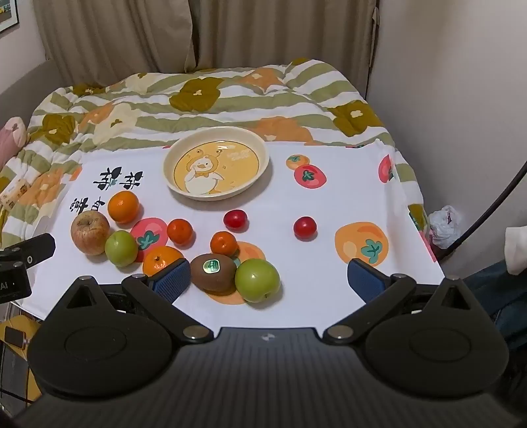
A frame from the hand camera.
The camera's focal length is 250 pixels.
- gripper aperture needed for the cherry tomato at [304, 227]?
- About 0.033 meters.
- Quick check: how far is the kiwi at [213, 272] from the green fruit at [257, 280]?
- About 0.055 meters.
